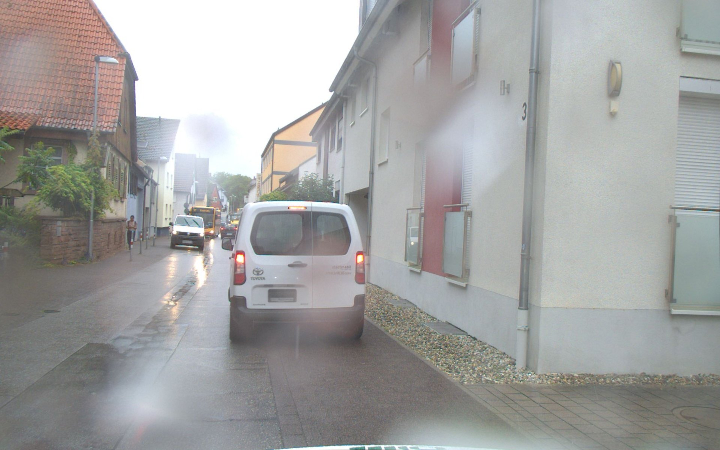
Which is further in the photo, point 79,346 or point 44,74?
point 44,74

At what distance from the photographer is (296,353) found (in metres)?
7.34

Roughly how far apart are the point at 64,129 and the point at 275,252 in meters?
15.9

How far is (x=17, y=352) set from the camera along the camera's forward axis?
6.85 metres

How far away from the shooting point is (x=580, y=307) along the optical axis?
21.9 feet

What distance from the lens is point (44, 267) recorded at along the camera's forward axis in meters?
17.2

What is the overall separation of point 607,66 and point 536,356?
318 centimetres

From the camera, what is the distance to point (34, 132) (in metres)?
20.1

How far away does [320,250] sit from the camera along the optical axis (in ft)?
25.2

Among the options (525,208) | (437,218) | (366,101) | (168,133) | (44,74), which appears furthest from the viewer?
(168,133)

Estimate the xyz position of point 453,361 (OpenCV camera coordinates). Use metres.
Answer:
(1.04, 1.58, 7.17)

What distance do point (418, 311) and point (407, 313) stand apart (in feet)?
0.79

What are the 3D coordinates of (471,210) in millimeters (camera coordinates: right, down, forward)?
(1657, -157, 9486)

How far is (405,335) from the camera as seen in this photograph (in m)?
8.55

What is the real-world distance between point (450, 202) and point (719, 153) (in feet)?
13.2

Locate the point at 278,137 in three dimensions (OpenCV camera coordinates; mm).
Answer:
(-8216, -7499, 56535)

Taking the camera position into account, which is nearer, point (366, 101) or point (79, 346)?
point (79, 346)

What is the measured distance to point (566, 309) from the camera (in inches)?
261

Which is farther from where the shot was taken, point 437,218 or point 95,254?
point 95,254

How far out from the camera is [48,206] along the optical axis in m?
20.6

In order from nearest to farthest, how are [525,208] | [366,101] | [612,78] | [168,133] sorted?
[612,78] < [525,208] < [366,101] < [168,133]

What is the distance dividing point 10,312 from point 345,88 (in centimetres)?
1460

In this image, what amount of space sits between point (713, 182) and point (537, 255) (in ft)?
7.63
